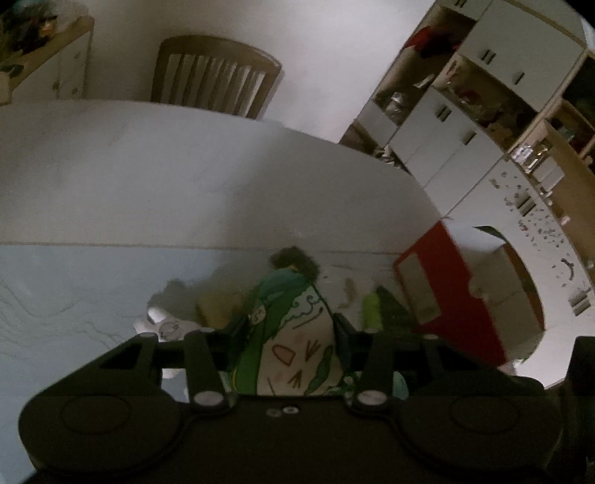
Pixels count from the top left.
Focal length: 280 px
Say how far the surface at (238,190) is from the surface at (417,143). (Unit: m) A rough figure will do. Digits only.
2.40
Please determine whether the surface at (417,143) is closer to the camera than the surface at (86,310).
no
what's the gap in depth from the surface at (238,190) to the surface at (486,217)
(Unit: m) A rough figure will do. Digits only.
1.34
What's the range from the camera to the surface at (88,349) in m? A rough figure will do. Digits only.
0.17
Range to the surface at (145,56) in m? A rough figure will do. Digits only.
0.73
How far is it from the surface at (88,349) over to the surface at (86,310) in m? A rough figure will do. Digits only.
0.04
